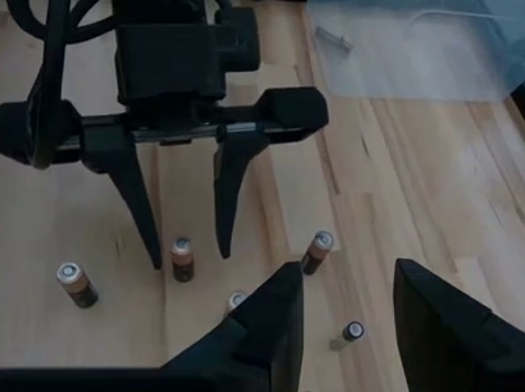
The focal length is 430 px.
Q1. Along the gripper's pointing direction, would the copper-and-black battery at pixel (181, 250) lie beyond a 20 centimetres advance? Reply YES or NO.
A1. NO

Q2. Estimate how far the copper-and-black battery at pixel (181, 250) sits to the left or right of the gripper tips.
A2. Left by 8.2 centimetres

